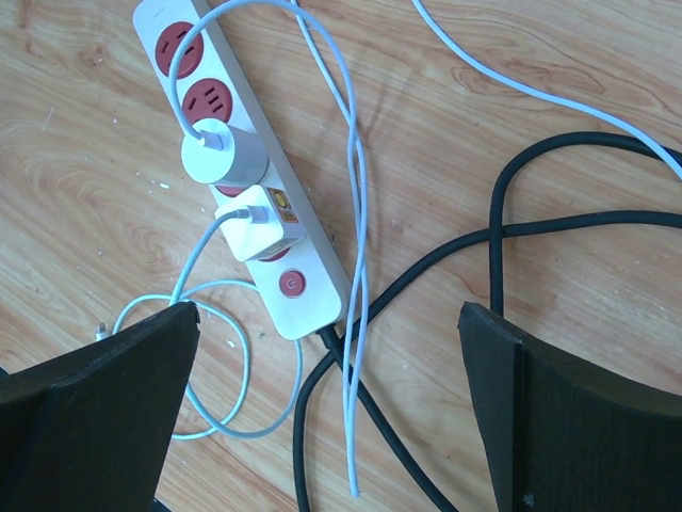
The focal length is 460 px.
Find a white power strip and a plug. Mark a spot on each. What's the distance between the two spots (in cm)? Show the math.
White power strip: at (301, 280), depth ≈ 26.8 cm
Plug: at (269, 232), depth ≈ 23.7 cm
Difference across the image ≈ 3.0 cm
Depth difference = 26.8 - 23.7 = 3.1 cm
Straight-line distance = √(difference across the image² + depth difference²) = √(3.0² + 3.1²) = 4.3 cm
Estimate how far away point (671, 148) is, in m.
0.234
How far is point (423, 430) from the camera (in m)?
0.276
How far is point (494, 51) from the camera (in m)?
0.262
